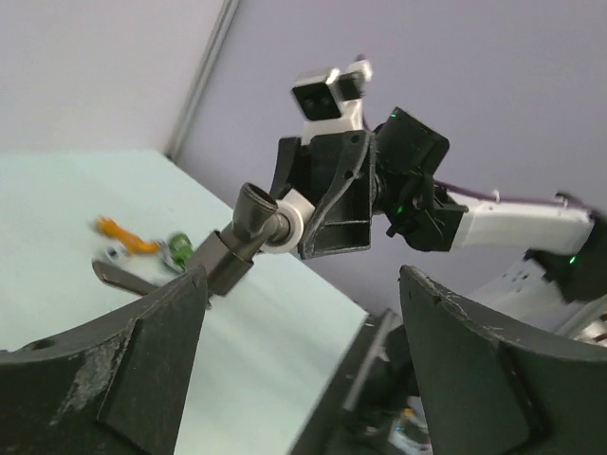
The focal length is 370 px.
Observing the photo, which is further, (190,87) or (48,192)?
(190,87)

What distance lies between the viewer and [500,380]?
7.1cm

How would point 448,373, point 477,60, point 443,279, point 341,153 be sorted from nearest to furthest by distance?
point 448,373 → point 341,153 → point 477,60 → point 443,279

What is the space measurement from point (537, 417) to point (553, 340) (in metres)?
0.020

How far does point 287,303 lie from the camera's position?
0.723 metres

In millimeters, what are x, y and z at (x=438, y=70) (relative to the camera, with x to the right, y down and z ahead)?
(267, -324, 746)

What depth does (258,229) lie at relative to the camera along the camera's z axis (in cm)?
24.8

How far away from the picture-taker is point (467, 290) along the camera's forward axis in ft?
2.713

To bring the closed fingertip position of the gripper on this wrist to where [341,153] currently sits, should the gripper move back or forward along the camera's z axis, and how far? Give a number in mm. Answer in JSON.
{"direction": "forward", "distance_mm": 157}

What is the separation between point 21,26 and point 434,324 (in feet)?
2.414

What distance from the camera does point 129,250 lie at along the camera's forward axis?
0.580 m

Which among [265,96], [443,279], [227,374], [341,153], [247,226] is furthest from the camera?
[265,96]

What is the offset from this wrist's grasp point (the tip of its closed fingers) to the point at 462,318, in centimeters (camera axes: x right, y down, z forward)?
(4.0, 0.4, -5.9)

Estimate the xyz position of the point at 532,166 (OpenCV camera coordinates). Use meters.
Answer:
(0.441, -0.125, 0.718)

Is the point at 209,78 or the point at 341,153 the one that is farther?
the point at 209,78

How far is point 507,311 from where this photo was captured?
507 millimetres

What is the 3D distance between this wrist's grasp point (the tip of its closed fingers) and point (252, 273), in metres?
0.613

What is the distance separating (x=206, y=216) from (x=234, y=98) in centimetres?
32.8

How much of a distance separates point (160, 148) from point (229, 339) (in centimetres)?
64.7

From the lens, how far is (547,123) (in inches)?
27.28

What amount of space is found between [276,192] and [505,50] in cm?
62.7

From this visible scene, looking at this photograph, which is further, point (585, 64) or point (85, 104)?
point (85, 104)

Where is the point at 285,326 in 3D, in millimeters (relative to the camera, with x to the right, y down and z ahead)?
(-39, 172, 663)

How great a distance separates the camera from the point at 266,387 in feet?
1.744

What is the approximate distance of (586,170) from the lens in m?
0.685

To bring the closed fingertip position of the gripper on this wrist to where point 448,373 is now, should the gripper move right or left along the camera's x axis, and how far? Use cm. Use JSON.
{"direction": "right", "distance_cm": 3.9}

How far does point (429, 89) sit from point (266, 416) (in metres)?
0.676
